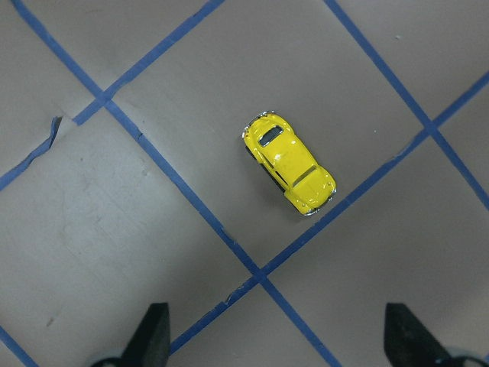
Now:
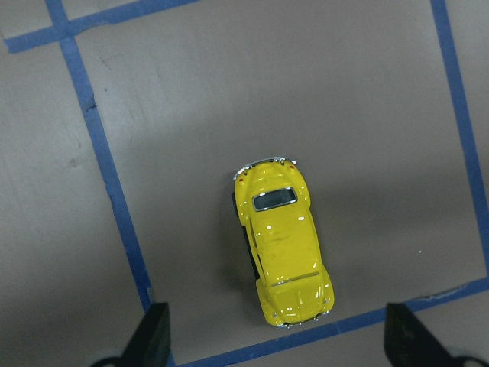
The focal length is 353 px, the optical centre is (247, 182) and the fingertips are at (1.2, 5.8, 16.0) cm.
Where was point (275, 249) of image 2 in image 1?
[284, 162]
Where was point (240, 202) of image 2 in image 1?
[252, 149]
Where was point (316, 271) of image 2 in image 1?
[314, 166]
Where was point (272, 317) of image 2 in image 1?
[303, 208]
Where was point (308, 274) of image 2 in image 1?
[309, 170]
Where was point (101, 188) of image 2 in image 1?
[167, 180]
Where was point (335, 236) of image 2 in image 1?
[319, 145]
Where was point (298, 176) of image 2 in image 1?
[278, 118]
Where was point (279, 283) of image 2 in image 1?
[296, 182]
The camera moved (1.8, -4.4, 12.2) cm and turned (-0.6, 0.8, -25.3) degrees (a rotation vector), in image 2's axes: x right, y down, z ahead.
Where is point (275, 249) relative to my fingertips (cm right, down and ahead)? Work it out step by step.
Same point in image 1: (284, 162)
Lens distortion: small
Corrected for the turn = (284, 162) rotated by (0.6, -0.8, 25.3) degrees = (285, 175)
Shift in y = 175 - 249 = -74 px
Pixels from centre = 175 - 182 = -7 px
Depth = (focal length × move down - pixels from centre × move ahead) / shift = (353 × (-4.4) - (-7) × 12.2) / (-74) = (-1553.2 - (-85.4)) / (-74) = -1467.8 / (-74) = 19.8 cm
Right of the camera = (x - centre x) × depth / focal length = (275 - 247) × 19.8 / 353 = 1.6 cm
Down from the camera = (y - centre y) × depth / focal length = (249 - 182) × 19.8 / 353 = 3.8 cm
Offset = (right, down, depth) - fingertips = (1.6, 3.8, 19.8) - (1.2, 5.8, 16.0) = (0.4, -2.0, 3.8) cm
If I closed now, would that point be between the fingertips? no
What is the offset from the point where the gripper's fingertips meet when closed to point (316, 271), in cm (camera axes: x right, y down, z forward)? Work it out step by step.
Same point in image 1: (314, 166)
Lens distortion: small
Corrected for the turn = (314, 166) rotated by (0.6, -0.8, 25.3) degrees = (310, 191)
Shift in y = 191 - 271 = -80 px
Pixels from centre = 191 - 182 = 9 px
Depth = (focal length × move down - pixels from centre × move ahead) / shift = (353 × (-4.4) - 9 × 12.2) / (-80) = (-1553.2 - 109.8) / (-80) = -1663 / (-80) = 20.8 cm
Right of the camera = (x - centre x) × depth / focal length = (316 - 247) × 20.8 / 353 = 4.1 cm
Down from the camera = (y - centre y) × depth / focal length = (271 - 182) × 20.8 / 353 = 5.2 cm
Offset = (right, down, depth) - fingertips = (4.1, 5.2, 20.8) - (1.2, 5.8, 16.0) = (2.9, -0.6, 4.8) cm
If I closed now, would that point be between the fingertips? no
